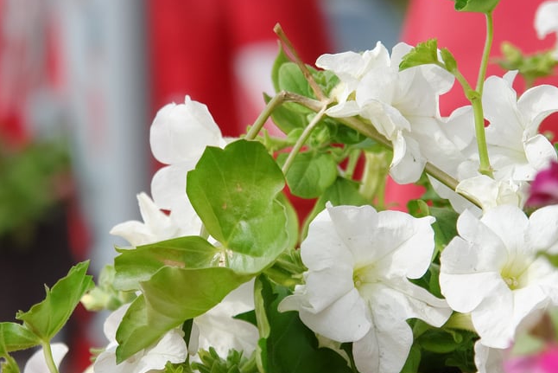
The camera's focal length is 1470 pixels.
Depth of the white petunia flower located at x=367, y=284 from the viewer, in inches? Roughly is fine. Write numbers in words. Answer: twenty-two inches
